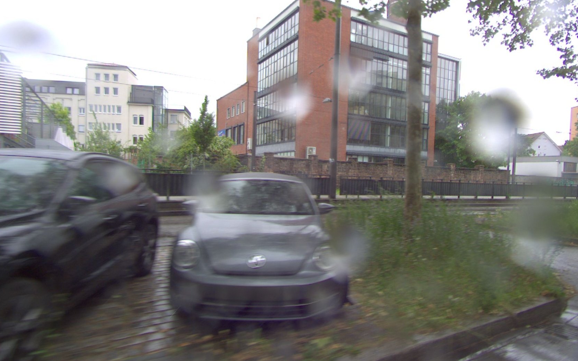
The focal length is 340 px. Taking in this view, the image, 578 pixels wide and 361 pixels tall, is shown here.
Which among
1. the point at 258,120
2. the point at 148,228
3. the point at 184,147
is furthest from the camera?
the point at 258,120

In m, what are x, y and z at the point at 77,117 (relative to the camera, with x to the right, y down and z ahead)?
(-45.46, -13.09, 71.33)

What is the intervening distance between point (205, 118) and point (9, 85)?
37.4 ft

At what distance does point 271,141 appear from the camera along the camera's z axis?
37496mm

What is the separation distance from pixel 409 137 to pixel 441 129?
4253cm

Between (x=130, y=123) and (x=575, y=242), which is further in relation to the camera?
(x=130, y=123)

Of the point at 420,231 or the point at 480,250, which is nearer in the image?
the point at 480,250

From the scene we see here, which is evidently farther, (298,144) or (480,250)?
(298,144)

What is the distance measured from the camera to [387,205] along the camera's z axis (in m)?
6.93

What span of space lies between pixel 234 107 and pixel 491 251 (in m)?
44.3

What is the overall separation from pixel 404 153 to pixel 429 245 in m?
1.67

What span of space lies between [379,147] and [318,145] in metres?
8.08

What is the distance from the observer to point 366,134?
3652 centimetres

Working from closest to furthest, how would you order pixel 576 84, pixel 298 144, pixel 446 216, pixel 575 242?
1. pixel 446 216
2. pixel 575 242
3. pixel 576 84
4. pixel 298 144

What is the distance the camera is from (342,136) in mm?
35234

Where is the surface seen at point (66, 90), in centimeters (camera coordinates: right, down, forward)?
(-4741, -1845, 7077)

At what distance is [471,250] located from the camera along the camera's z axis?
515cm

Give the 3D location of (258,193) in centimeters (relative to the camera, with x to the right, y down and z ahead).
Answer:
(-54, 21, 605)

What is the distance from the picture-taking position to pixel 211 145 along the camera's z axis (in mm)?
25142

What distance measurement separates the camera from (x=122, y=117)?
72529 millimetres

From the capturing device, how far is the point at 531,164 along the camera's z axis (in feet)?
169

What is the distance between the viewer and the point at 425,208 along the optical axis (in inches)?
242

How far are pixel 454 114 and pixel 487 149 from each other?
5.61 m
